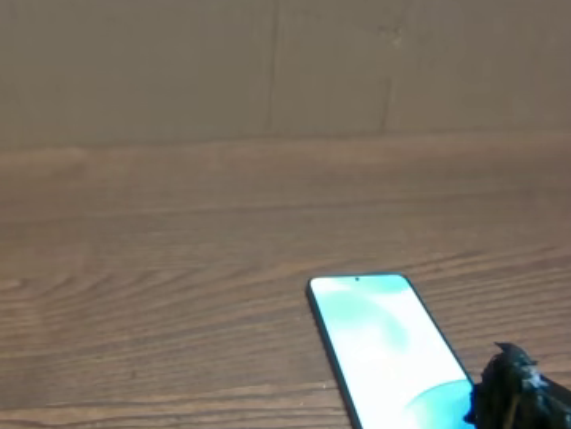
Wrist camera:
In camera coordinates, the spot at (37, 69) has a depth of 52.8 centimeters.
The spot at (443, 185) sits 56.2 centimeters from the camera.
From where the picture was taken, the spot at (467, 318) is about 38.3 centimeters away.
